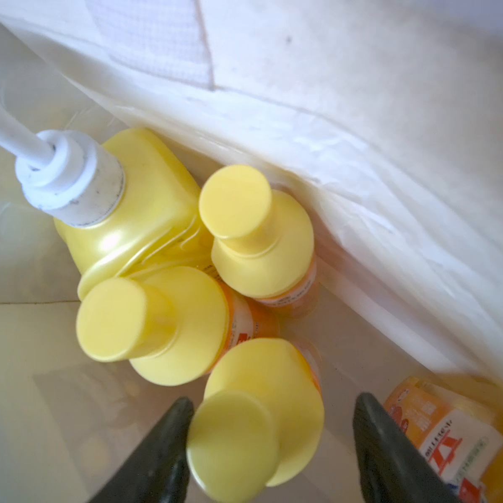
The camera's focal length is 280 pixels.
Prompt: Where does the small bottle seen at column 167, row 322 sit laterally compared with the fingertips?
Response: 4.3 centimetres to the left.

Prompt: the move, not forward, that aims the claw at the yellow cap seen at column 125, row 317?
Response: 5.3 centimetres to the left and 2.4 centimetres up.

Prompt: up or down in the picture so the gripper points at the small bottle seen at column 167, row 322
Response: Up.

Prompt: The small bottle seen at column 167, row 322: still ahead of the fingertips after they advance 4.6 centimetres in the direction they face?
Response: No.

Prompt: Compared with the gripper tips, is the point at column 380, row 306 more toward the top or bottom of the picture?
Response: Top.

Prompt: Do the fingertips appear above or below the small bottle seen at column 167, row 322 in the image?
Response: Below.

